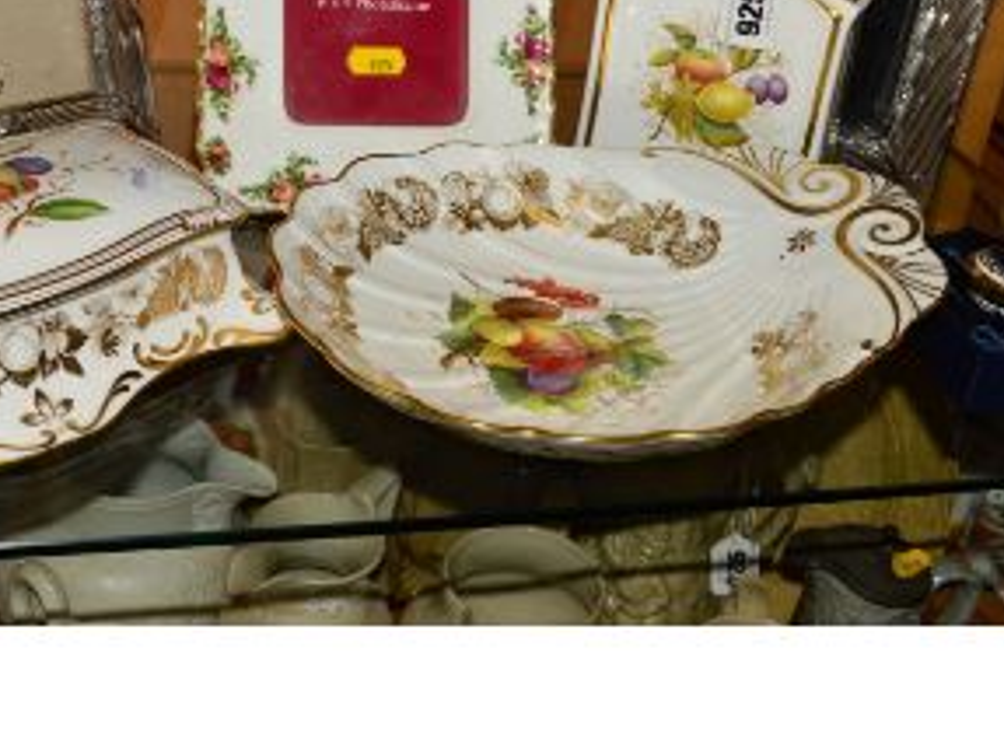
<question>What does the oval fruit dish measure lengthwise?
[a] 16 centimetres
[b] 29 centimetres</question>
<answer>[b] 29 centimetres</answer>
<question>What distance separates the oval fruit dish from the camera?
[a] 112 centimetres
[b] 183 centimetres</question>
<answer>[a] 112 centimetres</answer>
